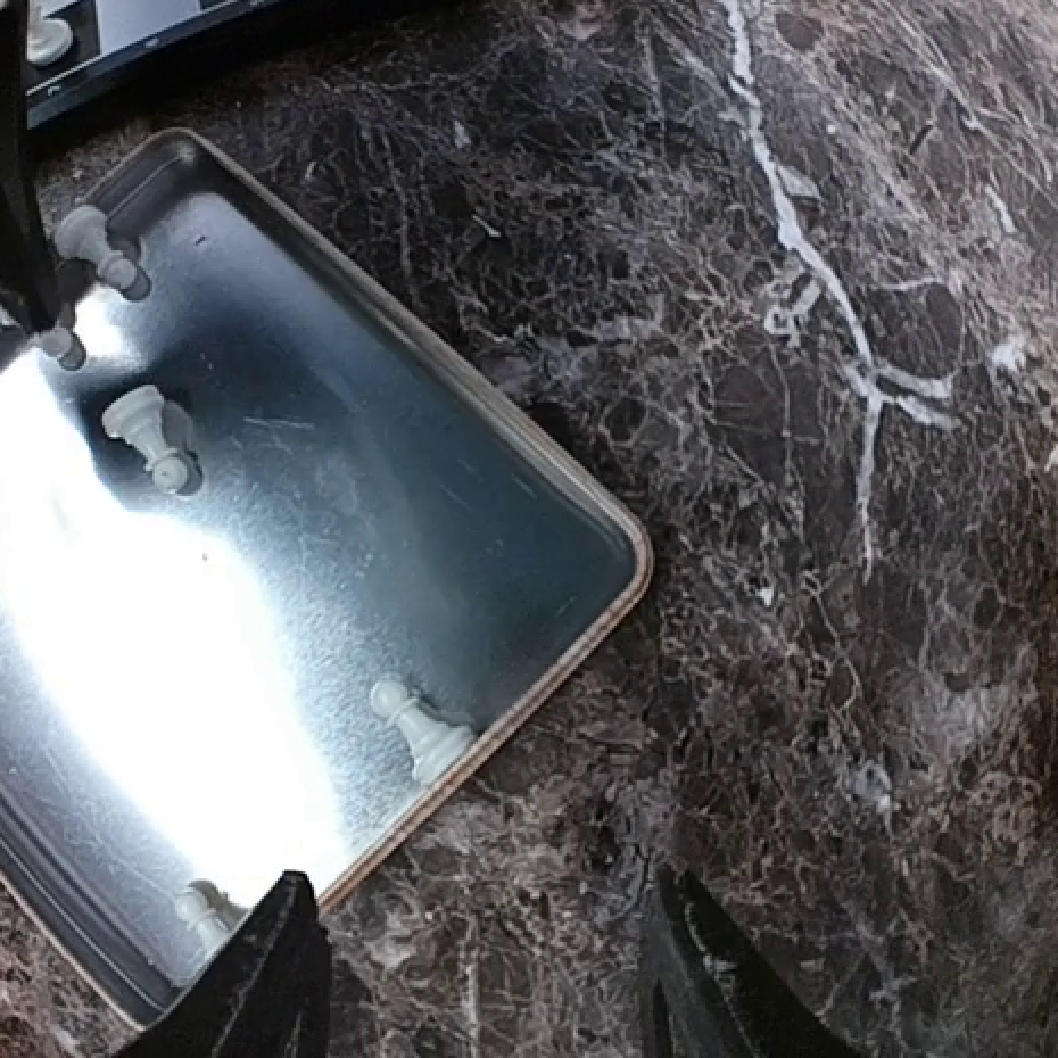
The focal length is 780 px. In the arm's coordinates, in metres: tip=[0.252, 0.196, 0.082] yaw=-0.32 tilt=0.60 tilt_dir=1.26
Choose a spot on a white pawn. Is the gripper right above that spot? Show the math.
White pawn: at (435, 740)
Where the gripper would land: (488, 798)
Offset right in the image ~ -0.011 m
Offset up in the image ~ 0.014 m
Image right, in the arm's axes = (cos(yaw), sin(yaw)) = (cos(-0.32), sin(-0.32)) = (0.949, -0.315)
Image up, in the arm's axes = (-sin(yaw), cos(yaw)) = (0.315, 0.949)
Move = offset right * image right + offset up * image up = -0.011 * (0.949, -0.315) + 0.014 * (0.315, 0.949) = (-0.006, 0.017) m
Goal = tip + move = (0.252, 0.196) + (-0.006, 0.017) = (0.246, 0.213) m
Length of the move = sqrt((-0.006)**2 + 0.017**2) = 0.018 m
Lined up (within 0.02 m)? 0.018 < 0.02, so yes
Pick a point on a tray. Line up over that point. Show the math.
Tray: at (126, 672)
Where the gripper would land: (488, 798)
Offset right in the image ~ -0.086 m
Offset up in the image ~ 0.026 m
Image right, in the arm's axes = (cos(yaw), sin(yaw)) = (cos(-0.32), sin(-0.32)) = (0.949, -0.315)
Image up, in the arm's axes = (-sin(yaw), cos(yaw)) = (0.315, 0.949)
Move = offset right * image right + offset up * image up = -0.086 * (0.949, -0.315) + 0.026 * (0.315, 0.949) = (-0.073, 0.052) m
Goal = tip + move = (0.252, 0.196) + (-0.073, 0.052) = (0.179, 0.248) m
Length of the move = sqrt((-0.073)**2 + 0.052**2) = 0.090 m
Lined up to begin with (within 0.02 m)? 0.090 >= 0.02, so no
